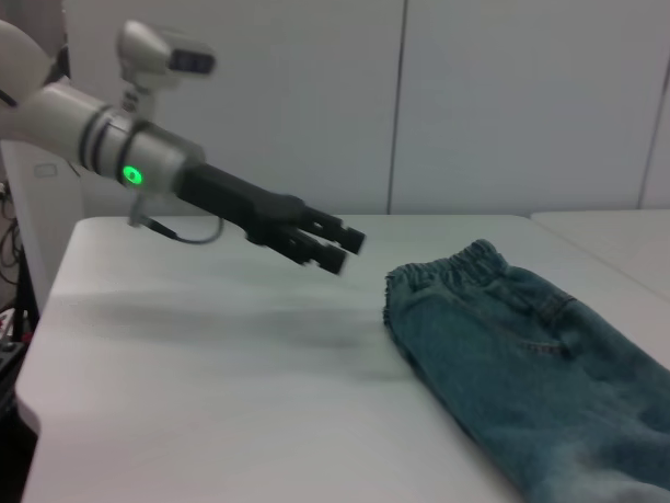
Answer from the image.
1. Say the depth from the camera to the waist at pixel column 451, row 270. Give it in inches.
Roughly 23.3 in
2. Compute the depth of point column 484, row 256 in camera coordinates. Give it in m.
Roughly 0.596 m
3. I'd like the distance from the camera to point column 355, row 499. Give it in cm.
Roughly 36.4 cm
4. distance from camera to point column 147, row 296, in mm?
Roughly 603 mm
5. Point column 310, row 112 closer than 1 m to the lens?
Yes
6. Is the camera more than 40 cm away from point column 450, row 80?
Yes
